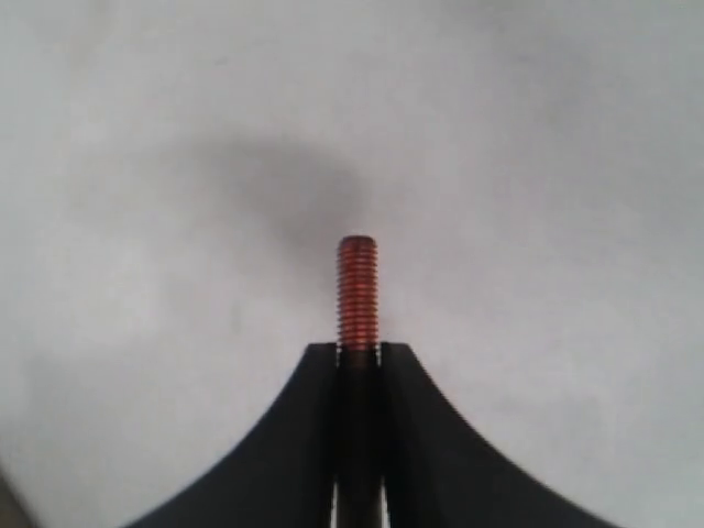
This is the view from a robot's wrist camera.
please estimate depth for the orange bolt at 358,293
10.8 cm.
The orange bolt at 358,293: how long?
It measures roughly 2.3 cm.
